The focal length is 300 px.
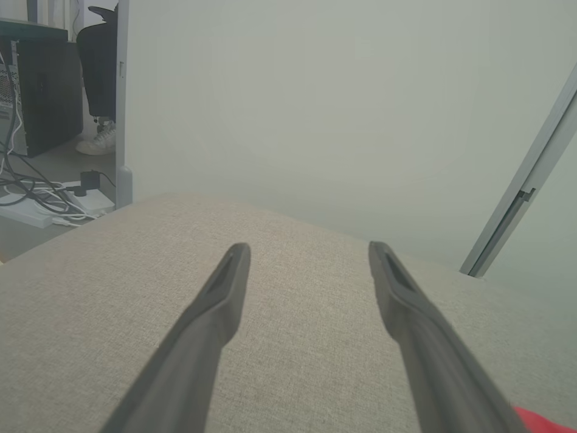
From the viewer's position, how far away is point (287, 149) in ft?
2.429

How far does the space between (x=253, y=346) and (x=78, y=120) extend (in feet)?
6.687

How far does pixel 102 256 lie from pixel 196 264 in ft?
0.316

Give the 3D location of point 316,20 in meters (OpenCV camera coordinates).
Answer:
(0.058, -0.411, 0.607)

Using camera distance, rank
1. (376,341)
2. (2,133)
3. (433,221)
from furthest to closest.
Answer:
(2,133) → (433,221) → (376,341)

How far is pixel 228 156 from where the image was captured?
0.785m

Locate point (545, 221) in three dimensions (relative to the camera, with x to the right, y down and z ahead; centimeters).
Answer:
(62.4, 1.2, 66.9)

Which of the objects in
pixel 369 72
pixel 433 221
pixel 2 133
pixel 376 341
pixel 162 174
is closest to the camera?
pixel 376 341

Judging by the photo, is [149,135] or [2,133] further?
[2,133]

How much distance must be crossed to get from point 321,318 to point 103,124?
1961 millimetres

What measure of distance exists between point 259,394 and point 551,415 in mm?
261

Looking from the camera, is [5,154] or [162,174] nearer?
[162,174]

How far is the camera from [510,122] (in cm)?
60.2

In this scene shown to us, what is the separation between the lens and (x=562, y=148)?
60.3 centimetres

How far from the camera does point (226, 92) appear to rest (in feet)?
2.349

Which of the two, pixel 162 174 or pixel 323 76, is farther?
pixel 162 174

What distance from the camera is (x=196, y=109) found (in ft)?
2.468

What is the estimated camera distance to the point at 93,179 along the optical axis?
135.0 centimetres

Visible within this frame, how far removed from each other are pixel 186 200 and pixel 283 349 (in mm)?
324

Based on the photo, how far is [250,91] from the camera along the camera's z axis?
0.704m

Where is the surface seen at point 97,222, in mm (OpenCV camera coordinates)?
(-242, 7, 396)

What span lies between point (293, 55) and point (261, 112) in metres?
0.148

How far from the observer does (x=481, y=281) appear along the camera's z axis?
462 mm
